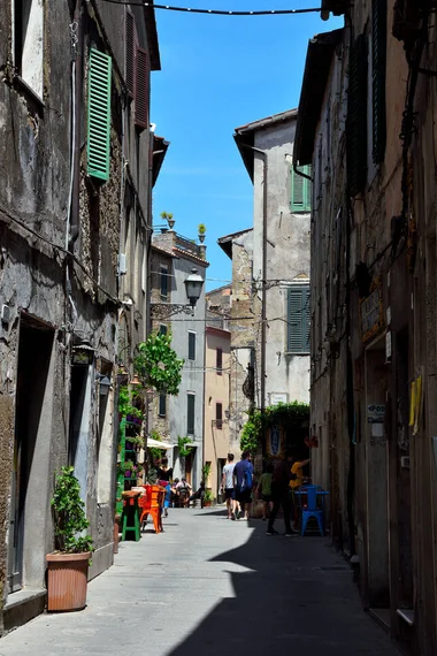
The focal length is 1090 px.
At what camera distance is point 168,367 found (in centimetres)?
2114

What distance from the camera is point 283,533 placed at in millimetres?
21138

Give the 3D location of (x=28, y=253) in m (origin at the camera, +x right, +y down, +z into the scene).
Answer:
(-1.65, -0.64, 9.39)

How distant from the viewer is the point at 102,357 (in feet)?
45.0

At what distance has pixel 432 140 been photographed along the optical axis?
21.2 feet

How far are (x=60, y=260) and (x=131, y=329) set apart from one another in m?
9.23

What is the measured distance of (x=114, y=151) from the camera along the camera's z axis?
49.4 feet

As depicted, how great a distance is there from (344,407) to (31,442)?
7168mm

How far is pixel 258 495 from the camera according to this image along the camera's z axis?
28170 mm

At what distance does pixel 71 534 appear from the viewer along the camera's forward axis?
10722 mm

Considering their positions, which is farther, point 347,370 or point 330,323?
point 330,323

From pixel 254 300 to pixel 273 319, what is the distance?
3.29 feet

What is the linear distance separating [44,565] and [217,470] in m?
50.6

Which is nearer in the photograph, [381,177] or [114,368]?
[381,177]

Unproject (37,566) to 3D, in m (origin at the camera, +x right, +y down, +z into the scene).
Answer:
(-1.68, 2.22, 10.08)

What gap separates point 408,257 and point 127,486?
1219 centimetres

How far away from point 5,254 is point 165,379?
40.0ft

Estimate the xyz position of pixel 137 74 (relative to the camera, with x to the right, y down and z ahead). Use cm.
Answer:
(-155, -485, 2077)

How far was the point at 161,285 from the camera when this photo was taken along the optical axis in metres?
51.6

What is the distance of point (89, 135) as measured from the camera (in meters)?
12.6

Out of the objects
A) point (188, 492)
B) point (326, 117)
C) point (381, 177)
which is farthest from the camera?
point (188, 492)

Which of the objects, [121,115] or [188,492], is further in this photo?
[188,492]

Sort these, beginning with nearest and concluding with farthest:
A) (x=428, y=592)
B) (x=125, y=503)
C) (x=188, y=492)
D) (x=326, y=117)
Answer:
(x=428, y=592) → (x=125, y=503) → (x=326, y=117) → (x=188, y=492)
